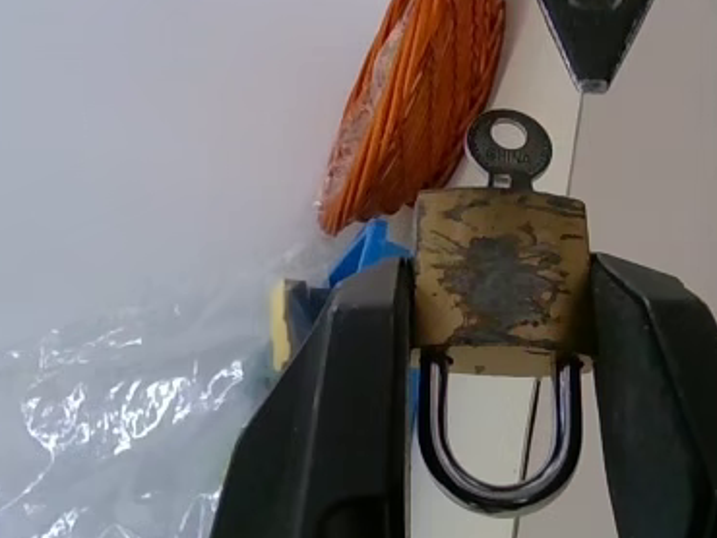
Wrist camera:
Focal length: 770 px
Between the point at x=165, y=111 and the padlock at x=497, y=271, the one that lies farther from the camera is the point at x=165, y=111.
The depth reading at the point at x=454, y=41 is 19.1 inches.
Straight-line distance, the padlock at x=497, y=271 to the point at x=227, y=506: 1.8 inches.
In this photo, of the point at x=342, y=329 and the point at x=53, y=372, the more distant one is the point at x=53, y=372.
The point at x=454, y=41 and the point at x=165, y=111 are 12.8 inches apart.
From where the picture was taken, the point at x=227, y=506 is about 2.5 inches away.
